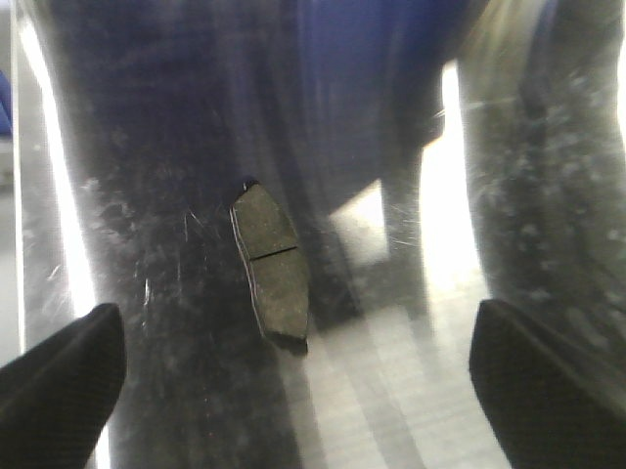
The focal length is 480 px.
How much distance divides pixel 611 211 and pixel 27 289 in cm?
39.7

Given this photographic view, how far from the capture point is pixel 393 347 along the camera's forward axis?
296mm

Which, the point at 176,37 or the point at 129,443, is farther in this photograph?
the point at 176,37

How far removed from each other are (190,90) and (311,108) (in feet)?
0.29

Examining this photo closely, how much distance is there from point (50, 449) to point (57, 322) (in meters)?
0.21

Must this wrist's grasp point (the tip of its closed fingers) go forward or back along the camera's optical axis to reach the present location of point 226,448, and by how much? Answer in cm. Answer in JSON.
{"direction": "forward", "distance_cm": 14.0}

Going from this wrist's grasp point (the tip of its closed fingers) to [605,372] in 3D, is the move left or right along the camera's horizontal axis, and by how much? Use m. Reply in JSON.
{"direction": "right", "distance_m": 0.053}

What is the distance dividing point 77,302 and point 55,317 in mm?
13

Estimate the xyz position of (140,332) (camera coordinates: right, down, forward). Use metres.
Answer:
(-0.091, 0.067, 0.278)

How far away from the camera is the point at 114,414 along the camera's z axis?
26.0 centimetres

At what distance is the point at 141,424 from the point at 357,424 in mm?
117

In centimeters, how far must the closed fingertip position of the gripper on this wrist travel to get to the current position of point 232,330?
17.4

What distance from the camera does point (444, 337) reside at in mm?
304

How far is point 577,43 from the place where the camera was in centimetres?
43.6

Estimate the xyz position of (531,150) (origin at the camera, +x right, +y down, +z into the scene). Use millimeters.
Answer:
(177, -49, 376)

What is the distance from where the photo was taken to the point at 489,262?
1.082 feet

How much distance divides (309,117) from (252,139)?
47 mm

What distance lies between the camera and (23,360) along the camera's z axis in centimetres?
8.8

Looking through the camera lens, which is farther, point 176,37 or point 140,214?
point 176,37

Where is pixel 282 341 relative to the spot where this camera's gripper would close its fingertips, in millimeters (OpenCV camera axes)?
(-11, 45, 166)

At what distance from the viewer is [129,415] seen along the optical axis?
26.1 cm

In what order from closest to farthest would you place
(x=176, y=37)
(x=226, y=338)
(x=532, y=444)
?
1. (x=532, y=444)
2. (x=226, y=338)
3. (x=176, y=37)

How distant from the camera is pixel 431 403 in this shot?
0.29 m

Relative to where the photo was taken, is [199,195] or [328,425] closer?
[328,425]

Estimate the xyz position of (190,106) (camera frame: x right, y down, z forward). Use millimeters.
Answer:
(-79, -78, 348)

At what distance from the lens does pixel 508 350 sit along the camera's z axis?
4.10 inches

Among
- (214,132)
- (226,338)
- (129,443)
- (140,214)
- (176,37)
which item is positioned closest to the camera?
(129,443)
